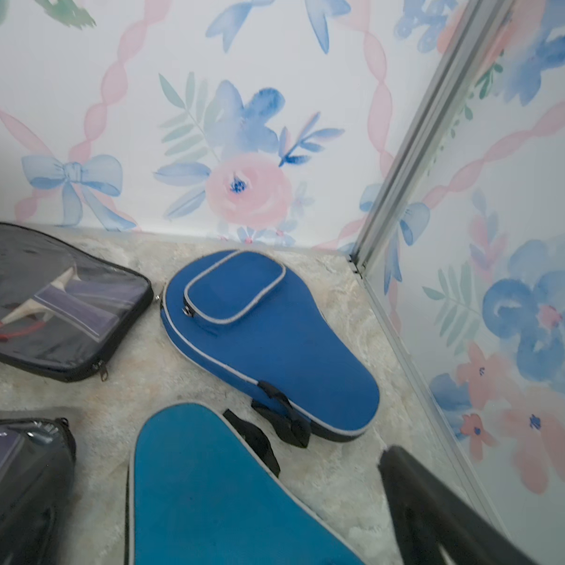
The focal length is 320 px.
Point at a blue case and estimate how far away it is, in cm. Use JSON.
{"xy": [240, 314], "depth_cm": 41.4}
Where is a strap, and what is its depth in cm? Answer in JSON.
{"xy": [256, 438], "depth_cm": 33.5}
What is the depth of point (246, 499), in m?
0.280
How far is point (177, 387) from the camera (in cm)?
38.0
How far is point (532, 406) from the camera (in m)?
0.319
